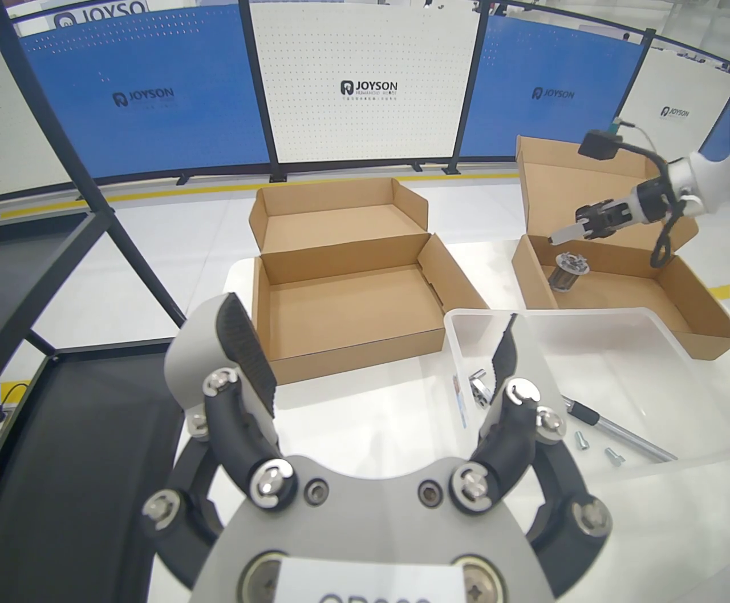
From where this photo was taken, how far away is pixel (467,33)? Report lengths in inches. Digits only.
62.0

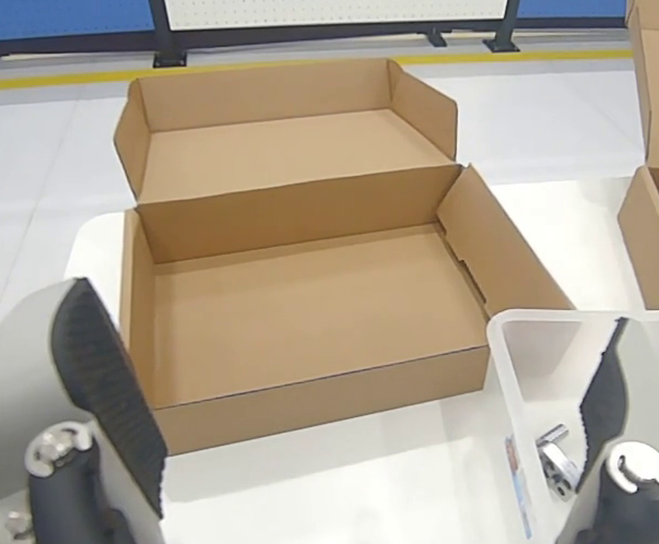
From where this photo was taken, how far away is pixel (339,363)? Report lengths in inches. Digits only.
17.0

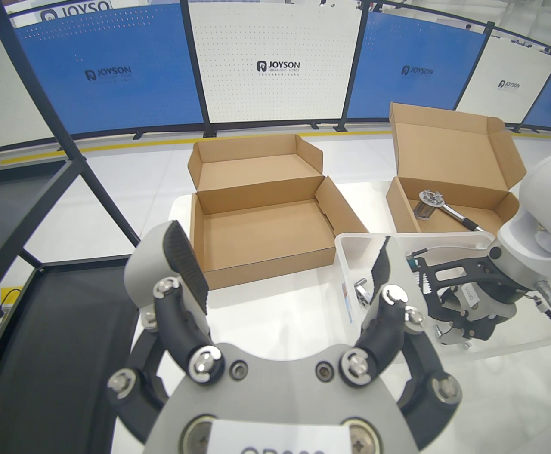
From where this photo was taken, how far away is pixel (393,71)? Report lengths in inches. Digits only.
73.3

